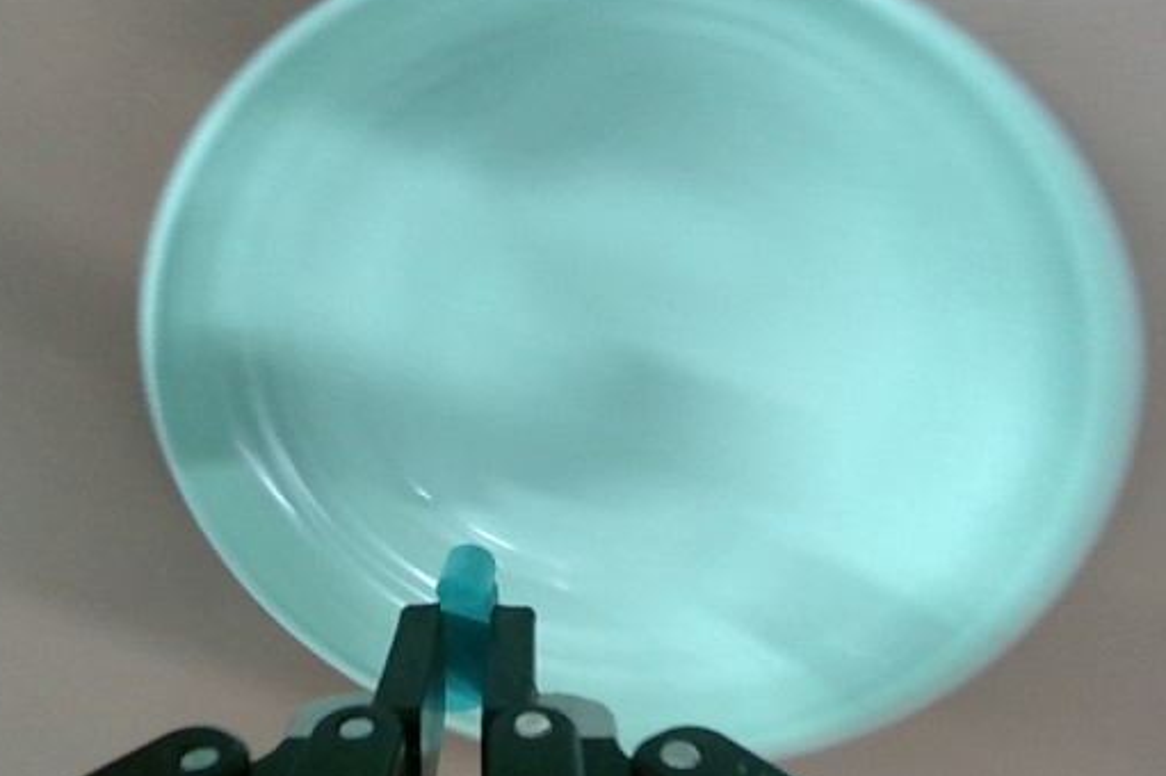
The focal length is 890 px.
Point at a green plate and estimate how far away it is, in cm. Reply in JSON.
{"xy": [697, 222], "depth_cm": 17.9}
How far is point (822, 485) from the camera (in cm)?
20.2
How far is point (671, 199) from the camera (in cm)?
17.8
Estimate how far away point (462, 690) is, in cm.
15.6
